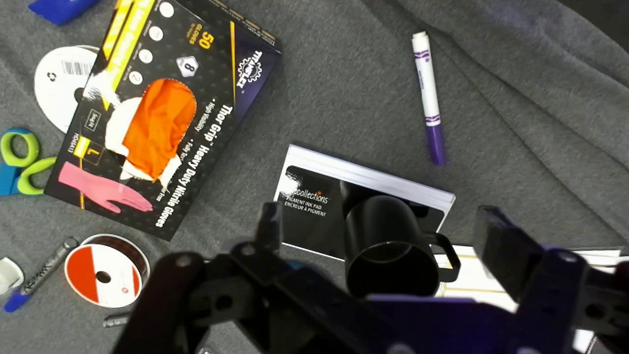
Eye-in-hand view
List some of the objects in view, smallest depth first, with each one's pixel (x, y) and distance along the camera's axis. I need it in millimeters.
1. purple marker: [420, 42]; 345 mm
2. ribbon spool: [61, 76]; 368 mm
3. black mug: [387, 251]; 393 mm
4. ribbon spool: [109, 271]; 460 mm
5. blue marker: [21, 295]; 501 mm

